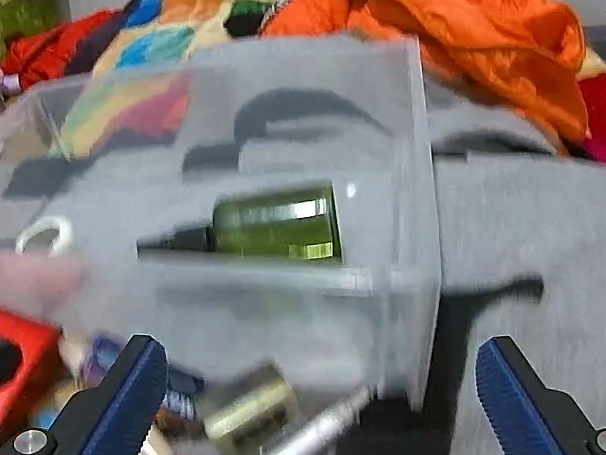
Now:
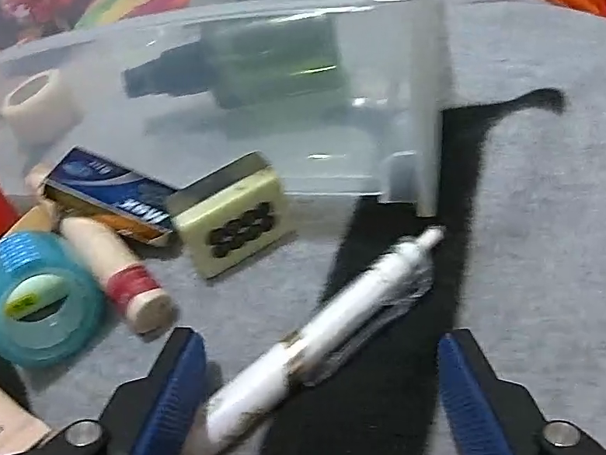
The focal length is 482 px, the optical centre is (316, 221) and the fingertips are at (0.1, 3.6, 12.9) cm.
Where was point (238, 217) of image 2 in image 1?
[258, 424]
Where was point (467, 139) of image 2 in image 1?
[454, 329]
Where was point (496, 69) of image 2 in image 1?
[483, 249]
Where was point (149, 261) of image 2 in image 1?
[179, 444]
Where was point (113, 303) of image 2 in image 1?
out of view
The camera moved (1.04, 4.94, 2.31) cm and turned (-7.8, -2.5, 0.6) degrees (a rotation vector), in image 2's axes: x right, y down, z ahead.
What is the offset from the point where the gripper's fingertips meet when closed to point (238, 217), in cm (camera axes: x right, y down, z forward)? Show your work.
Match in image 1: (258, 424)
Lens distortion: too large to triangulate
Depth by eye ≈ 14.1 cm
Right of the camera = (x − centre x) × depth / focal length = (238 − 316) × 14.1 / 482 = -2.3 cm
Down from the camera = (y − centre y) × depth / focal length = (217 − 221) × 14.1 / 482 = -0.1 cm
From the fingertips = (right, down, depth) − fingertips = (-2.3, -0.1, 14.1) − (0.1, 3.6, 12.9) = (-2.4, -3.7, 1.2) cm
Between the fingers? no
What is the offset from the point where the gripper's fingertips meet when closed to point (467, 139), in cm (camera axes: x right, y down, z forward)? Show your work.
Match in image 1: (454, 329)
Lens distortion: too large to triangulate
Depth by eye ≈ 16.7 cm
Right of the camera ≈ 5.5 cm
Down from the camera ≈ -3.0 cm
From the fingertips = (right, down, depth) − fingertips = (5.5, -3.0, 16.7) − (0.1, 3.6, 12.9) = (5.4, -6.6, 3.8) cm
Between the fingers? no
